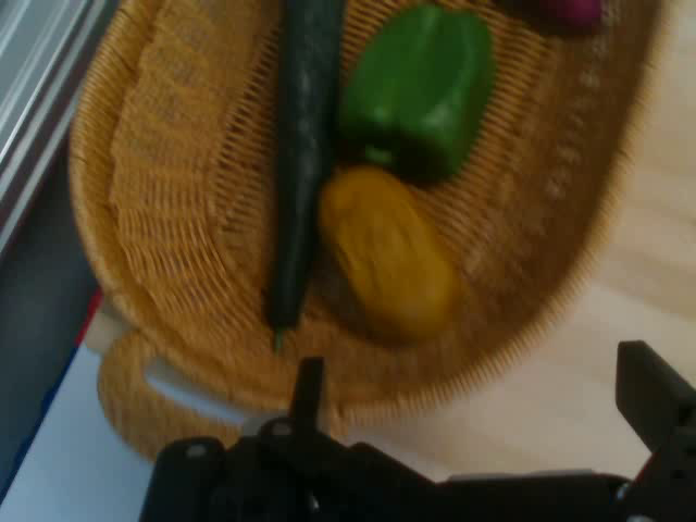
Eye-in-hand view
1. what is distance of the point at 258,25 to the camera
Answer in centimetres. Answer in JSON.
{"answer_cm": 39.3}
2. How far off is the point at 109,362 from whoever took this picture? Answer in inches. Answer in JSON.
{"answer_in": 11.8}
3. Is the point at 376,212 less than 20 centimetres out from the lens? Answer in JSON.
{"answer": false}
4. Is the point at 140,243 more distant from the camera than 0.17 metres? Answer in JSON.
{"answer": true}
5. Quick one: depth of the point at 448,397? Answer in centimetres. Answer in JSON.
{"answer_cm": 29.1}
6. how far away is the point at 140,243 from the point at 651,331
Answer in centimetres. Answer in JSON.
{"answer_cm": 27.2}
